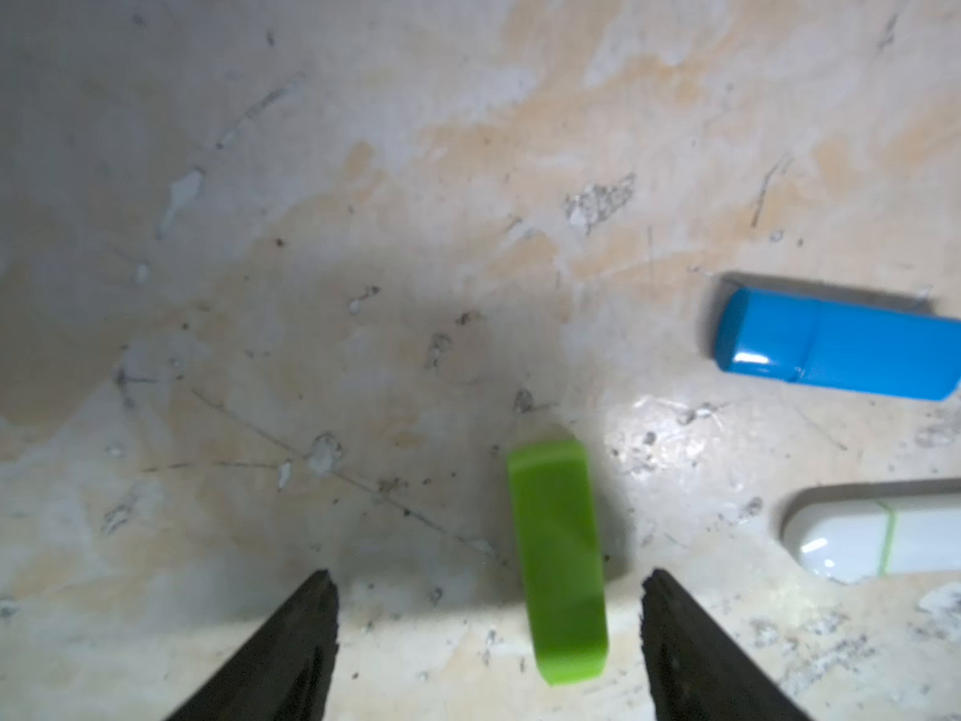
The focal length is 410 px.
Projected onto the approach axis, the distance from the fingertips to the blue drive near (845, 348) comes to 1.2 centimetres.
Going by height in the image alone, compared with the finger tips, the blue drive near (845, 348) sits higher.
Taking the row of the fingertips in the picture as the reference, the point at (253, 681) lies below it.
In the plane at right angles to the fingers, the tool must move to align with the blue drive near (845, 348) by 6.9 centimetres right and 5.2 centimetres up.
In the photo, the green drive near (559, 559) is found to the right of the gripper.
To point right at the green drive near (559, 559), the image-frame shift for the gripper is up.
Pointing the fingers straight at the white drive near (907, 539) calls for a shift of 9.4 centimetres right and 0.9 centimetres up.
